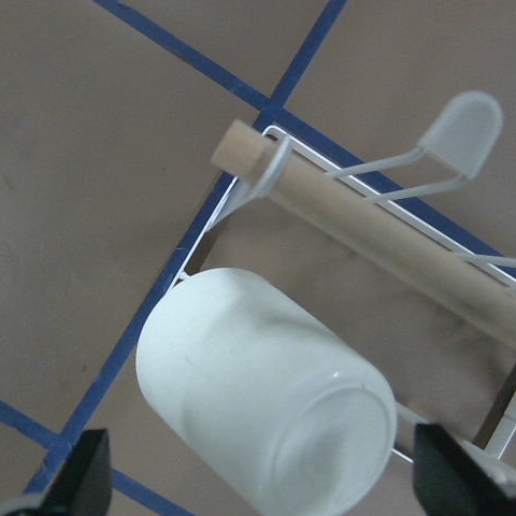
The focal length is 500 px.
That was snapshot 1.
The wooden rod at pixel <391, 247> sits 7cm from the gripper's fingertips.
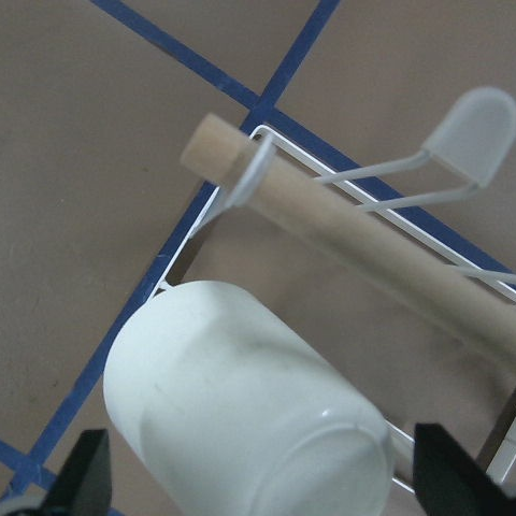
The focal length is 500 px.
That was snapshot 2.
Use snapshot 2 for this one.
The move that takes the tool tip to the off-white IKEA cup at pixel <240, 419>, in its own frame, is 1cm to the left, 2cm up and 3cm back.
